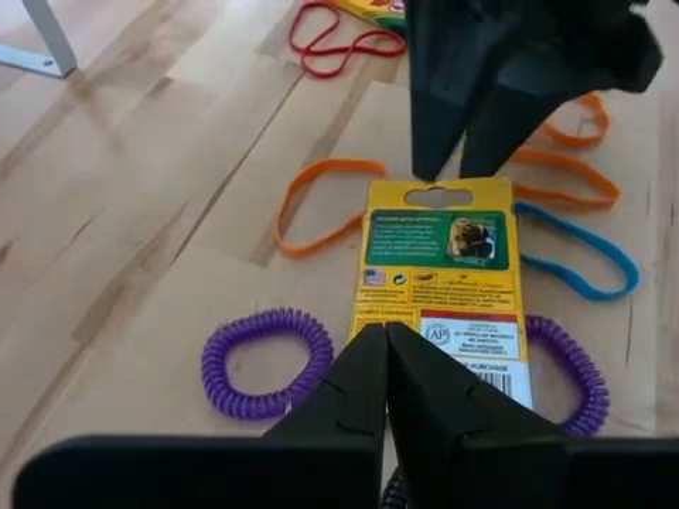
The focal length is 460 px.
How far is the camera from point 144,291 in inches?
8.43

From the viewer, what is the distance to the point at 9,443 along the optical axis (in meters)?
0.18

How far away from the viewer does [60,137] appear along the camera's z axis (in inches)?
10.77

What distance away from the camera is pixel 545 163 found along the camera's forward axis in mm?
258

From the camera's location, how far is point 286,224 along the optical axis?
23.6 centimetres

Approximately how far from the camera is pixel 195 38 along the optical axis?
0.33 meters

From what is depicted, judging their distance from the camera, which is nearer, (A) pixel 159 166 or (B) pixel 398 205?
(B) pixel 398 205

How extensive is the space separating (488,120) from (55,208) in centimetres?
22.6

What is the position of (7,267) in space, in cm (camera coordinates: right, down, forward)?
(-16.2, 0.7, 22.2)

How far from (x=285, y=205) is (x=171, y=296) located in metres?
0.07

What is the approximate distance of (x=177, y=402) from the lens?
0.18 m

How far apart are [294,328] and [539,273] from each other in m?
0.12

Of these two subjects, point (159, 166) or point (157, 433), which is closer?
point (157, 433)

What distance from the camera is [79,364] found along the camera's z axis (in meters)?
0.20

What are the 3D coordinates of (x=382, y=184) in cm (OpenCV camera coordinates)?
(2.2, -3.5, 23.1)

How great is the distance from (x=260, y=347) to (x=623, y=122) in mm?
254

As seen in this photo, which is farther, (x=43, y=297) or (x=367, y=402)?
(x=43, y=297)
